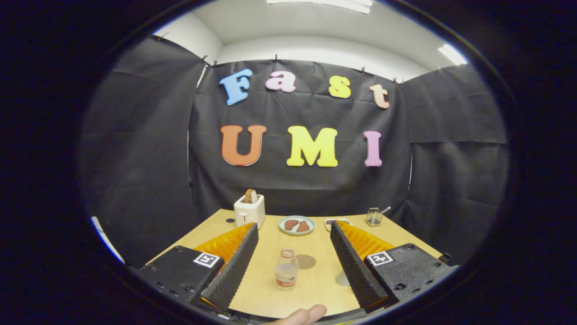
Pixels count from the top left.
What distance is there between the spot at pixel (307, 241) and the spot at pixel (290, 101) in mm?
995 mm

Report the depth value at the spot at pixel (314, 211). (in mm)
962 mm

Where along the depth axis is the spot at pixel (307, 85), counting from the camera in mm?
962 mm

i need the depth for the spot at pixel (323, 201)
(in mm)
965 mm

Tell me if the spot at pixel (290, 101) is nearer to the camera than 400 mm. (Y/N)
N

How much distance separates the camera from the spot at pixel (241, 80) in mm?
931 mm

